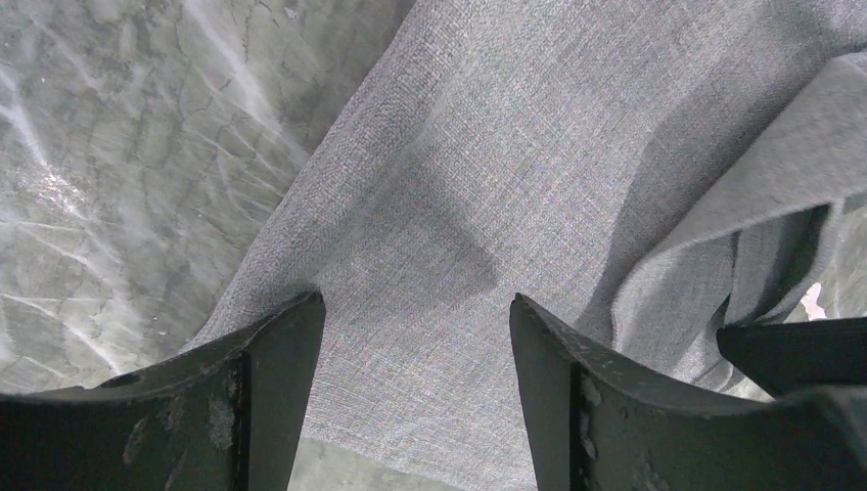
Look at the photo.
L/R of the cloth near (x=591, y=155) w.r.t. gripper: Right.
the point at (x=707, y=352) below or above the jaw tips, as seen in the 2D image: Below.
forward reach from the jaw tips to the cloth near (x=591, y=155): 43mm.
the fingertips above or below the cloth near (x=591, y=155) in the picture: Below.
